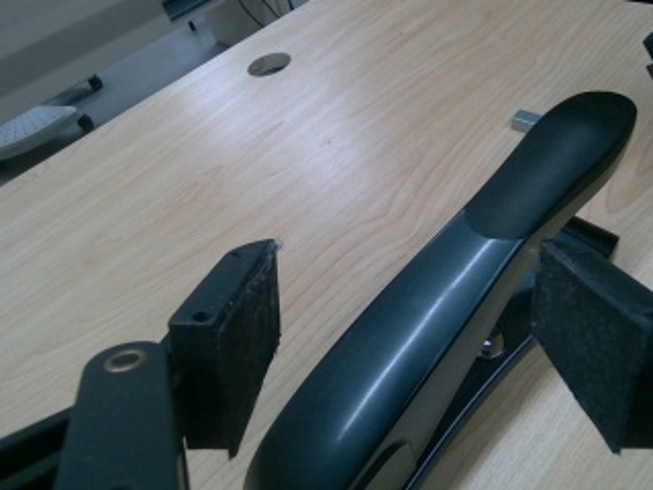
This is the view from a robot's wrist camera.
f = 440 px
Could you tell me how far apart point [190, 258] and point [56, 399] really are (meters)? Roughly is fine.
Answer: Around 0.12 meters.
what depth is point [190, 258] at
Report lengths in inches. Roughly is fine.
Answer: Around 13 inches.
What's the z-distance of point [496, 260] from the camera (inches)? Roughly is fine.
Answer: Around 6 inches.
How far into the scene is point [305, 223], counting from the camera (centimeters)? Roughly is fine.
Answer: Around 32 centimeters.
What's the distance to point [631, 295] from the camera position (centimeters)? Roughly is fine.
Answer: Around 7 centimeters.
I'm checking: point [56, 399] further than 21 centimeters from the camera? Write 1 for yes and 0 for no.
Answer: 1
